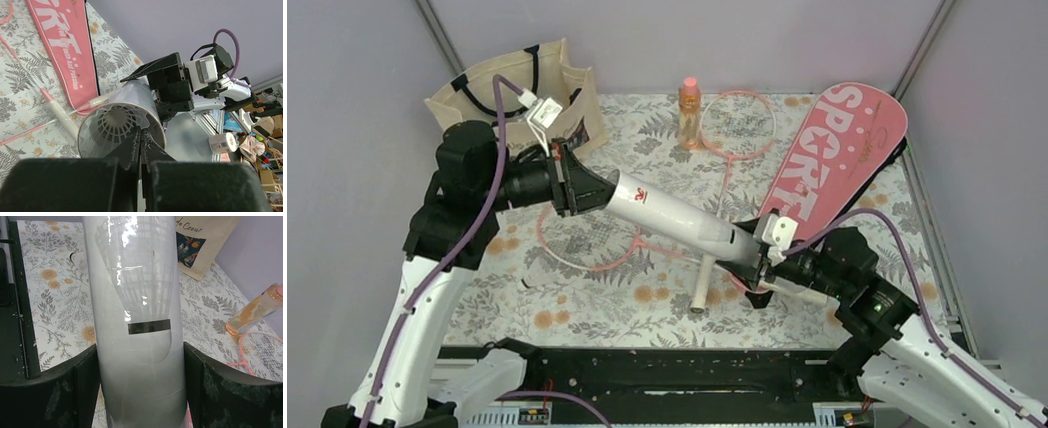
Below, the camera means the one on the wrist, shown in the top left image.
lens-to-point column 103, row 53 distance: 70.4 centimetres
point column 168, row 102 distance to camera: 37.4 centimetres
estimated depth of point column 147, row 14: 75.2 centimetres
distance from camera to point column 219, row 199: 2.9 centimetres
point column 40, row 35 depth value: 54.4 centimetres
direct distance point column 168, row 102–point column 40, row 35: 47.2 centimetres
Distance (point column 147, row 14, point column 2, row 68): 58.4 centimetres
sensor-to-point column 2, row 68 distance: 44.2 centimetres
